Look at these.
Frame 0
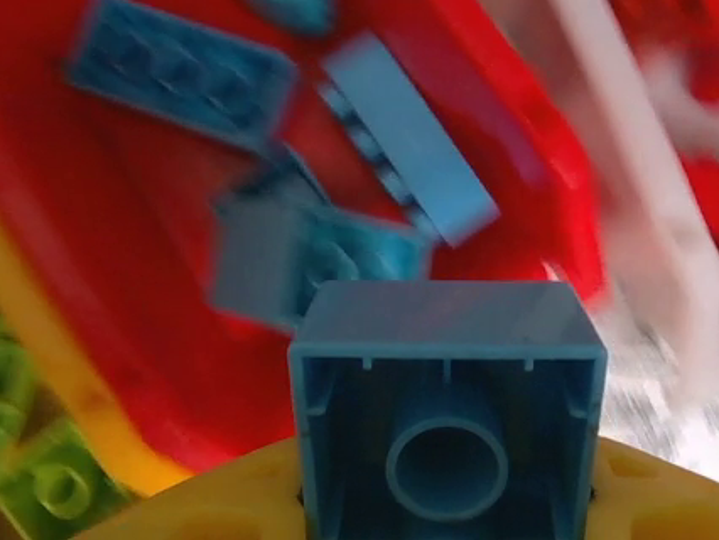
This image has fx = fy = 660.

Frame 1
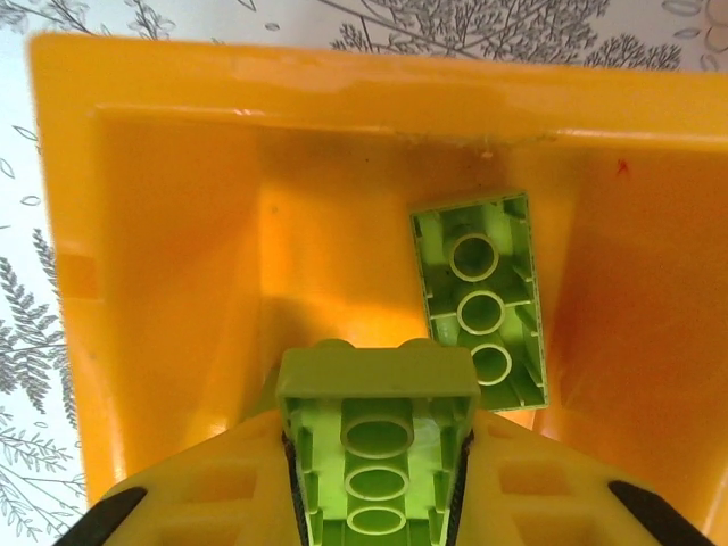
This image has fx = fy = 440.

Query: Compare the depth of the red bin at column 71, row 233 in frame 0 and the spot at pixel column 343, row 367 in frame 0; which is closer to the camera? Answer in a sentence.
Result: Looking at the red bin at column 71, row 233 in frame 0 and the spot at pixel column 343, row 367 in frame 0, the camera sits closer to the spot at pixel column 343, row 367 in frame 0.
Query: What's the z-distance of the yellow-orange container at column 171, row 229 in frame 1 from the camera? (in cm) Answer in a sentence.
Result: The camera is separated from the yellow-orange container at column 171, row 229 in frame 1 by 8.8cm.
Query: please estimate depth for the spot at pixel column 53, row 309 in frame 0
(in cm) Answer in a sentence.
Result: From where the picture was taken, the spot at pixel column 53, row 309 in frame 0 is about 15.6cm away.
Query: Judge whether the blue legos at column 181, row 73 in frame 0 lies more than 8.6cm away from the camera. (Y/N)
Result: Y
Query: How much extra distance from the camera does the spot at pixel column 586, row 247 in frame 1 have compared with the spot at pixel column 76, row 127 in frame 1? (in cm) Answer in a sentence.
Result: With the spot at pixel column 76, row 127 in frame 1 set to zero depth, the spot at pixel column 586, row 247 in frame 1 sits at 6.7cm.
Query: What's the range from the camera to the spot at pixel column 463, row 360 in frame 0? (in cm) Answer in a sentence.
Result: The distance between the lens and the spot at pixel column 463, row 360 in frame 0 is 7.3cm.
